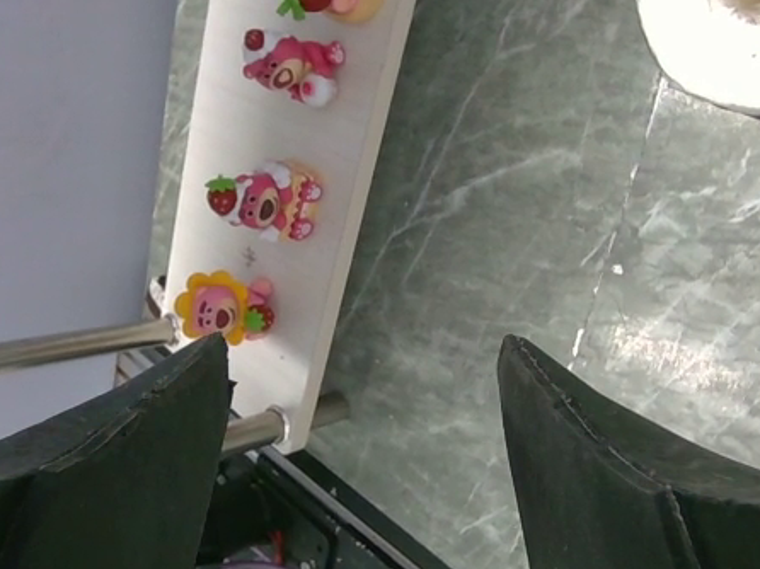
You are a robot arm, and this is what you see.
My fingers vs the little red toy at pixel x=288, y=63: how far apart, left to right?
Left: 5.6cm.
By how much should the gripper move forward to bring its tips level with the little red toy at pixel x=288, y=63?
Approx. 27.6cm.
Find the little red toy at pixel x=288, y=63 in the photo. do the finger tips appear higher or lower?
Lower.
